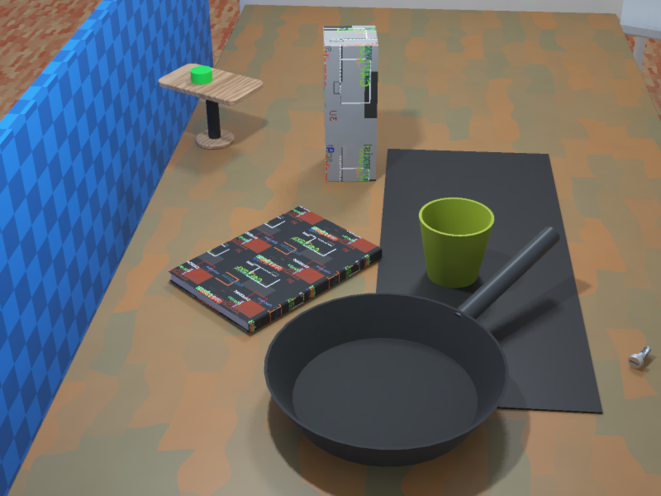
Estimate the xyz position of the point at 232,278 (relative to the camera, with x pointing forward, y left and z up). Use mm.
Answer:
(1169, 114, -35)

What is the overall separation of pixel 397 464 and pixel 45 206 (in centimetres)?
53.7

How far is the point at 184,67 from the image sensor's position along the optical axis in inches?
58.77

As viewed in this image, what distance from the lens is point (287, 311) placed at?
113.4cm

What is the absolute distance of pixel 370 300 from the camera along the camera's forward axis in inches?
42.74

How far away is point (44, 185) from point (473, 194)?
559 millimetres

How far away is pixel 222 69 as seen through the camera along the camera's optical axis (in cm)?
173.4

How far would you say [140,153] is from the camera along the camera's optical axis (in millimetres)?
1586

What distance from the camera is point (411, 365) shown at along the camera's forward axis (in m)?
1.05

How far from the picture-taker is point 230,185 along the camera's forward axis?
138.8cm

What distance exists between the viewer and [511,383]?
3.375 feet

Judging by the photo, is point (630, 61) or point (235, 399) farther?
point (630, 61)

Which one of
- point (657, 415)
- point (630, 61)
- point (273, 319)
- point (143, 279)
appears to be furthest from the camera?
point (630, 61)

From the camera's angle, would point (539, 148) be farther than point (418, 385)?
Yes

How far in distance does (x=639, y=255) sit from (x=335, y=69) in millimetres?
449

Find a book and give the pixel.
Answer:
(274,268)

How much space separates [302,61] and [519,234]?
646 mm

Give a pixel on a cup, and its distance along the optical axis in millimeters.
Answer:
(450, 250), 1135 millimeters

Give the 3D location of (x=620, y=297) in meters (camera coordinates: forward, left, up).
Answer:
(1.159, -0.335, -0.057)
